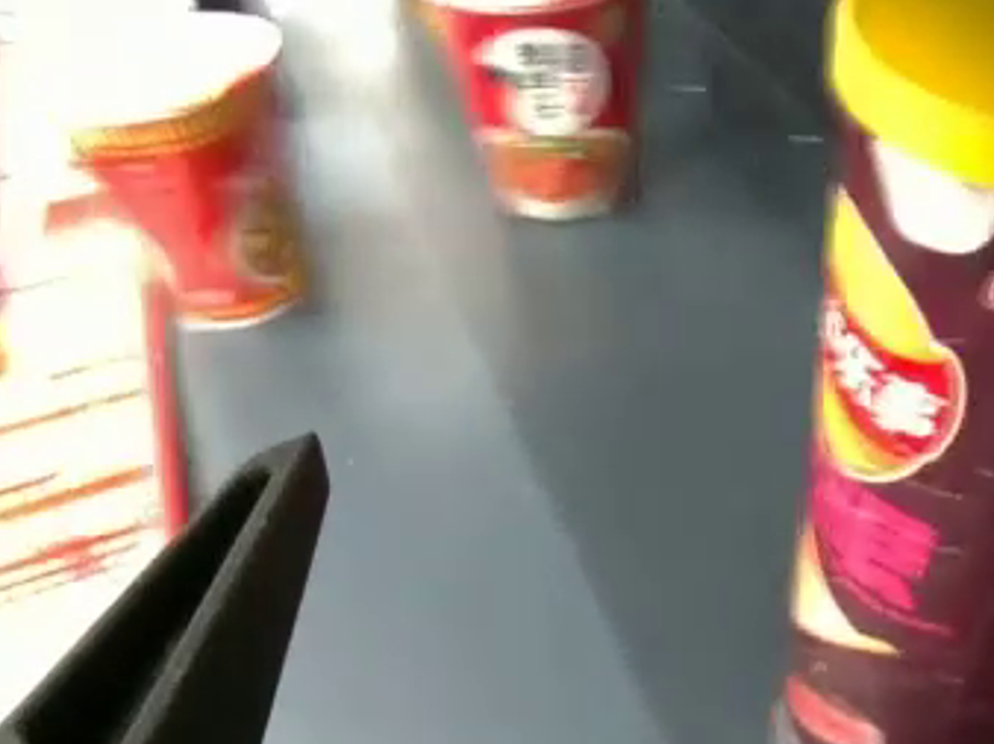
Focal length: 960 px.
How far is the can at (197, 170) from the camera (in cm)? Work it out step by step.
Actual size ≈ 6.7 cm
Endpoints: (102, 181), (283, 161)
Apparent size = √((283 - 102)² + (181 - 161)²) = 182 px
Depth = focal length × actual size / apparent size = 960 × 6.7 / 182 = 35.3 cm
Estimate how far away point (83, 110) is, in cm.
34.9
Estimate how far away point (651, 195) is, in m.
0.472
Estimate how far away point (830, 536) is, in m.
0.192
